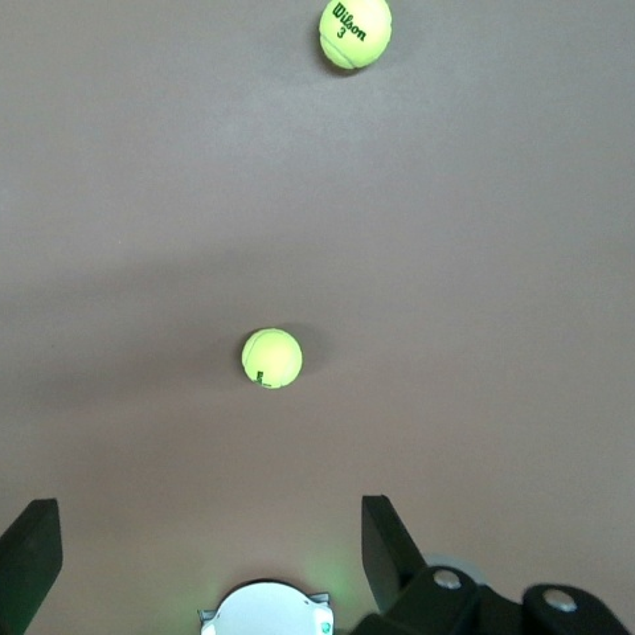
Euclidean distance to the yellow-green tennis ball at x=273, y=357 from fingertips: 15.5 inches
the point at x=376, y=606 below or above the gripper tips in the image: below
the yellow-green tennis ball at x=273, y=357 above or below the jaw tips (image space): above
